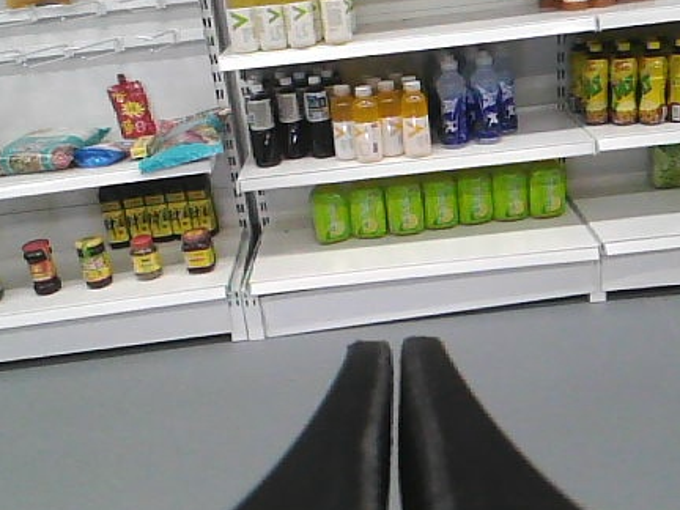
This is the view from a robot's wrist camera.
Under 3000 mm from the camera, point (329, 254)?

yep

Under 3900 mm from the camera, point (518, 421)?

yep

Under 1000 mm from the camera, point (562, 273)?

nope

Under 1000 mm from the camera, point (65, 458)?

nope

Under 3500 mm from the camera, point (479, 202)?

yep

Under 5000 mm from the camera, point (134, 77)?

yep

